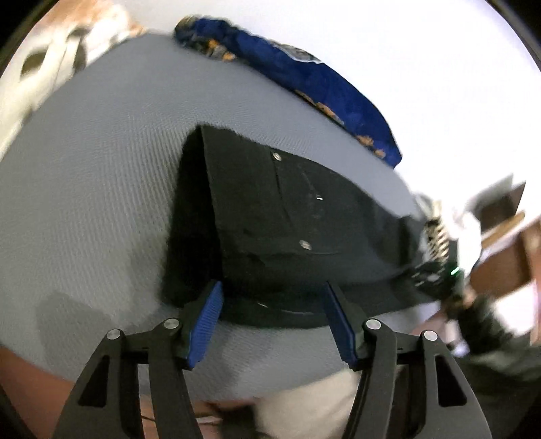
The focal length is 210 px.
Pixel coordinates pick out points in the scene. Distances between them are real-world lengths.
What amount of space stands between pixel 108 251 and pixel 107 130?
0.433 ft

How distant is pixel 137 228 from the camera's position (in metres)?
0.146

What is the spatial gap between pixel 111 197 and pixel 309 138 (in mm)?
349

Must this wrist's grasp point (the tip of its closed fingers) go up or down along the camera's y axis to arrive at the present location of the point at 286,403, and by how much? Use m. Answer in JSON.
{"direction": "down", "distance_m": 0.142}

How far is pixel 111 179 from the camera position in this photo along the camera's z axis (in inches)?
5.62

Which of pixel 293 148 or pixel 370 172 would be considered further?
pixel 370 172

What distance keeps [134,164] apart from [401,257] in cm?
51.4

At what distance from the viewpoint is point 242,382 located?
143 mm

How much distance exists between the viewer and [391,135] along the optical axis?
1.877 feet

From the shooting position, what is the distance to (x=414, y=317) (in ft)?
1.295

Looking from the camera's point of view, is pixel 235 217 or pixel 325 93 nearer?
pixel 235 217

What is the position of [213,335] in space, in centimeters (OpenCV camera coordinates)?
(-4.7, 8.7, 14.9)

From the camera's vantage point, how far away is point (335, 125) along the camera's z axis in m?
0.512

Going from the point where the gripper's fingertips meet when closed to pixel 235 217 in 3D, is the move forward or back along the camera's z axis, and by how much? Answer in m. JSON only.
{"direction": "forward", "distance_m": 0.046}

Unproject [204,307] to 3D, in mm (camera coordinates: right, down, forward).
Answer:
(-31, 36, 87)

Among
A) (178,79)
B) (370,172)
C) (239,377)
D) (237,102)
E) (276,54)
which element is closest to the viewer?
(239,377)

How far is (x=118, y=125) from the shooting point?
159 mm

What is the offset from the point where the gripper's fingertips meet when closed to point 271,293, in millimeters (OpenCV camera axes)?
(-1, 24, 51)

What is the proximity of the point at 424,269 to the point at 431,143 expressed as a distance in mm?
636

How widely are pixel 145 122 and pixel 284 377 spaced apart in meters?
0.306

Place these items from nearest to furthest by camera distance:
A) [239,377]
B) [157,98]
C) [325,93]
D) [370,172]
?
1. [239,377]
2. [157,98]
3. [325,93]
4. [370,172]

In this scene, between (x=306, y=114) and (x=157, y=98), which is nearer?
(x=157, y=98)

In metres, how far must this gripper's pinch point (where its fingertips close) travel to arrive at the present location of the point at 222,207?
0.079

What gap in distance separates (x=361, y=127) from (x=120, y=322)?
651 millimetres

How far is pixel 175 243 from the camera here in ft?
0.536

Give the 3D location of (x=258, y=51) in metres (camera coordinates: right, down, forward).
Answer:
(-0.029, -0.374, 0.324)

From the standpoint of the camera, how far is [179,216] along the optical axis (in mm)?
174
